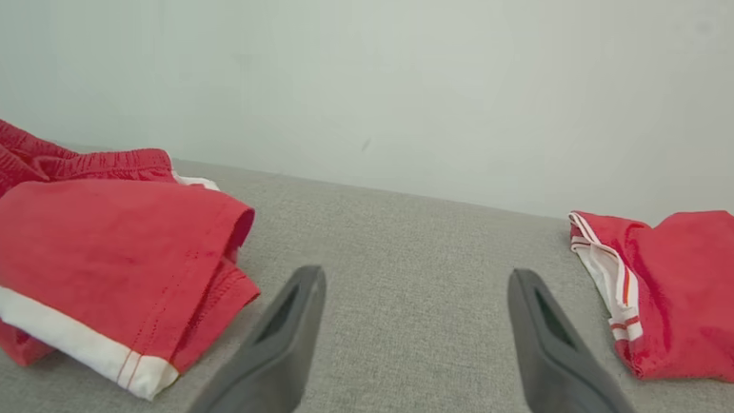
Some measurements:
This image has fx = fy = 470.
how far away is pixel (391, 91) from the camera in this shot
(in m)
approximately 0.607 m
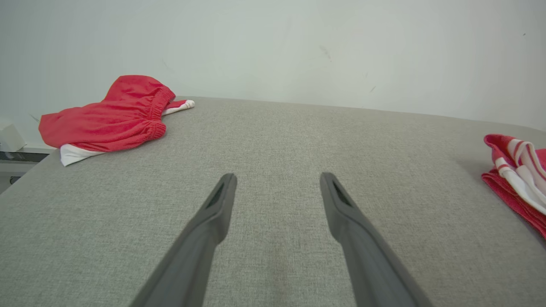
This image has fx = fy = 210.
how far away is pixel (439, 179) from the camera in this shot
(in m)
approximately 0.246 m
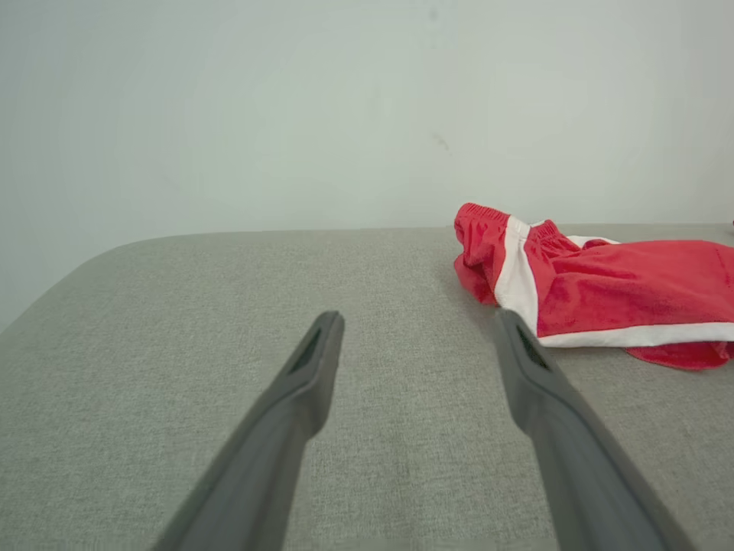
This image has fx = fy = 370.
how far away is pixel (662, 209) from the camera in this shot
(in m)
approximately 0.673 m
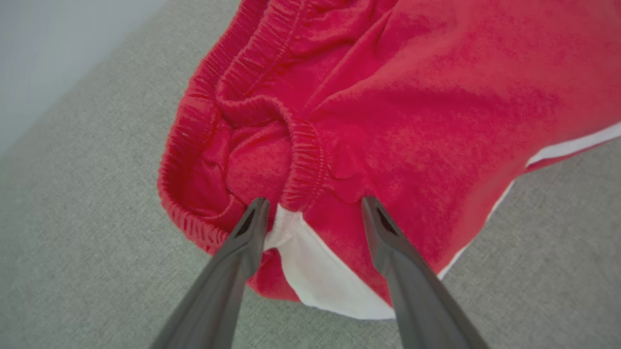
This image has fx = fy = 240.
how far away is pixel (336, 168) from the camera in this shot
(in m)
approximately 0.111 m
